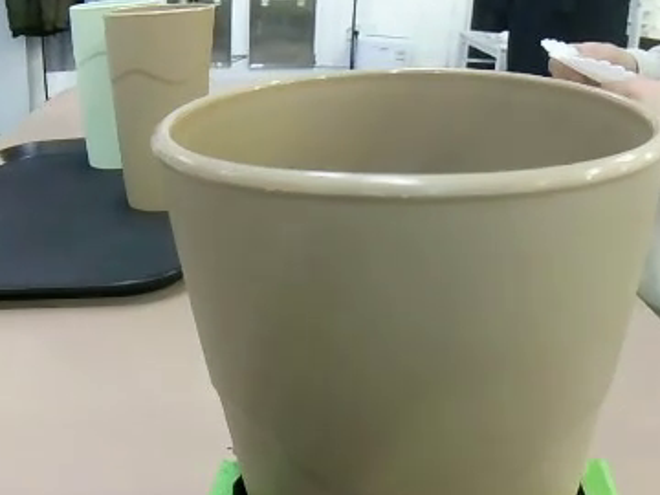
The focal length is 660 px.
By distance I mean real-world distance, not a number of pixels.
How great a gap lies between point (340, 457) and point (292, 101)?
67 mm

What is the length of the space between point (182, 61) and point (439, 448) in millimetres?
437

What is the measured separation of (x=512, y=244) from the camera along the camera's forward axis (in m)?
0.068

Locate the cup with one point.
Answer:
(407, 373)

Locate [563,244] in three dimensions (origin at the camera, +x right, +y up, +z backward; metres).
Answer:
(0.026, 0.001, -0.070)

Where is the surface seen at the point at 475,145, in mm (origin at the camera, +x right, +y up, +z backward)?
(28, 20, -126)

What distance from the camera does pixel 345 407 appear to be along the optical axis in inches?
3.17

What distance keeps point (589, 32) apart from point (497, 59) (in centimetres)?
116.4

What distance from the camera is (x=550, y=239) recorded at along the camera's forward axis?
0.069 meters

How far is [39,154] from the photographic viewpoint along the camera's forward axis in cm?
66.3

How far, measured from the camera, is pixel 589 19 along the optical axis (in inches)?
80.42

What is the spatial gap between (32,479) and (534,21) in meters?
2.246

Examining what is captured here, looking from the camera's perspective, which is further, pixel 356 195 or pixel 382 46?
pixel 382 46

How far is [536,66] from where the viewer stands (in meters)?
2.180

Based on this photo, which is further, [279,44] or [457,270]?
[279,44]

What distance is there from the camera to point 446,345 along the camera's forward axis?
0.073 meters

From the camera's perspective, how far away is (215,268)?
0.081 meters
